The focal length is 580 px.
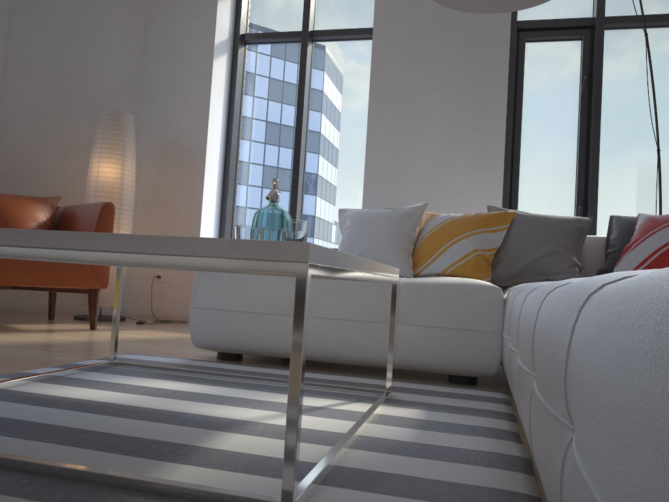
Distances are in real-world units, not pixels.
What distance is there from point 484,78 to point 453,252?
1.85m

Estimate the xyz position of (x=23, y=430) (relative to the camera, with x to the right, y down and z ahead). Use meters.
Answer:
(-0.69, 0.40, 1.28)

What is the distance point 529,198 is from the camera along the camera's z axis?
4470 mm

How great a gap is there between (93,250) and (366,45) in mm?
4269

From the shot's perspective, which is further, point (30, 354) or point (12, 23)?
point (12, 23)

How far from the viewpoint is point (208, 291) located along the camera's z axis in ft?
8.39

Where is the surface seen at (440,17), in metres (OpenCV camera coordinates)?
(0.78, -1.72, 4.26)

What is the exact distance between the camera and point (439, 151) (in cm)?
420

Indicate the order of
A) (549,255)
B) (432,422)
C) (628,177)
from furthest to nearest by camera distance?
1. (628,177)
2. (549,255)
3. (432,422)

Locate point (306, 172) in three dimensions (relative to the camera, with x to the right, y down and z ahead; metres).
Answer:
(-0.24, -0.67, 4.92)

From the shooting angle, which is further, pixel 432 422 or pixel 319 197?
pixel 319 197

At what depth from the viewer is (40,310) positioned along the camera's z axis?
4417mm

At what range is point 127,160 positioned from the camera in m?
4.29

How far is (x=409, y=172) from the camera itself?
424 centimetres

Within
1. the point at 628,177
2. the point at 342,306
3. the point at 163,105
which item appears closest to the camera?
the point at 342,306

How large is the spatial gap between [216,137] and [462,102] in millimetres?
2007

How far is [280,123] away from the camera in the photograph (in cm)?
501

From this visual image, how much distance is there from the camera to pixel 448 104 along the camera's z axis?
4.20 meters

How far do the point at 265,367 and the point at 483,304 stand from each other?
926mm

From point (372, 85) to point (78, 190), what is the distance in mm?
2447

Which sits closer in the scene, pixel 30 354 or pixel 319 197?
pixel 30 354

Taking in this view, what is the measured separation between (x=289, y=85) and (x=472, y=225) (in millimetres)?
2673

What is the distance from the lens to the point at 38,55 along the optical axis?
445 centimetres
